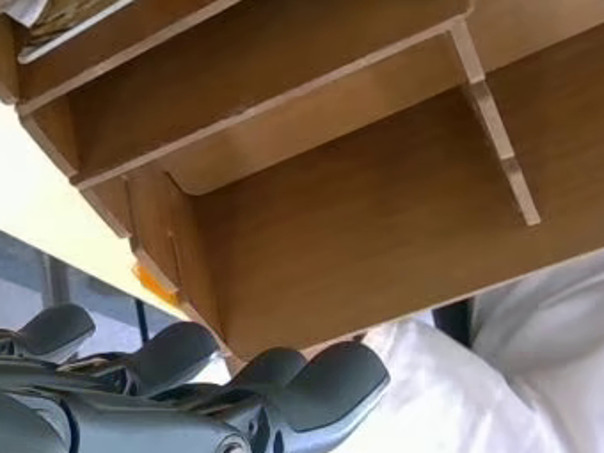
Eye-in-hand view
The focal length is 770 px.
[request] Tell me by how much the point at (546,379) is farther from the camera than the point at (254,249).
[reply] 0.433 metres
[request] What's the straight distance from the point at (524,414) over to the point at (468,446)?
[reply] 0.053 metres
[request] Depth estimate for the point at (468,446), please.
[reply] 0.614 metres
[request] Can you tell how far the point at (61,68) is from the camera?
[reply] 0.175 metres
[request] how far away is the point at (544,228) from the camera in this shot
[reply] 0.228 metres
